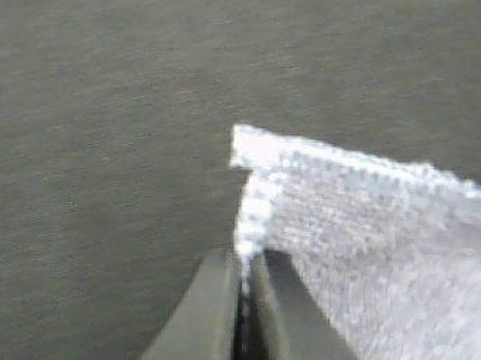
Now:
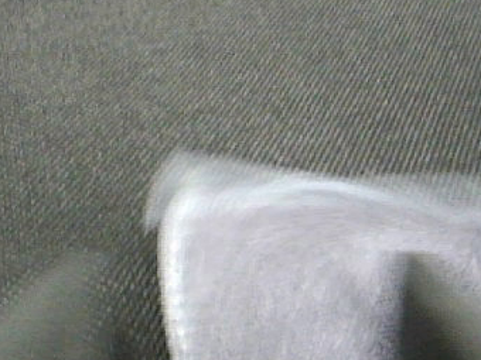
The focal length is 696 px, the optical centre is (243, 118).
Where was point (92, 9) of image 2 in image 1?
[177, 126]
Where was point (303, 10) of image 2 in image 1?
[355, 126]
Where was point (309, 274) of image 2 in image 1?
out of view
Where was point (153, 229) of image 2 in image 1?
moved
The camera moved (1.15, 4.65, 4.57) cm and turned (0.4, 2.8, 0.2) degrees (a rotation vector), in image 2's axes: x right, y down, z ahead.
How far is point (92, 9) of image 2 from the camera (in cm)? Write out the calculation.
In image 1: (177, 126)
Lens distortion: small
With the camera's turn undone = (177, 126) rotated by (-0.4, -2.8, -0.2) degrees = (143, 131)
Parallax in y = 131 - 9 = 122 px
Pixels from centre = 131 - 118 = 13 px
Depth = (focal length × move down - pixels from centre × move ahead) / parallax = (696 × 4.65 - 13 × 4.57) / 122 = (3236.4 - 59.41) / 122 = 3176.99 / 122 = 26.0 cm
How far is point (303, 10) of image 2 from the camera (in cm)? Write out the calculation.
In image 1: (355, 126)
Lens distortion: small
With the camera's turn undone = (355, 126) rotated by (-0.4, -2.8, -0.2) degrees = (320, 130)
Parallax in y = 130 - 10 = 120 px
Pixels from centre = 130 - 118 = 12 px
Depth = (focal length × move down - pixels from centre × move ahead) / parallax = (696 × 4.65 - 12 × 4.57) / 120 = (3236.4 - 54.84) / 120 = 3181.56 / 120 = 26.5 cm
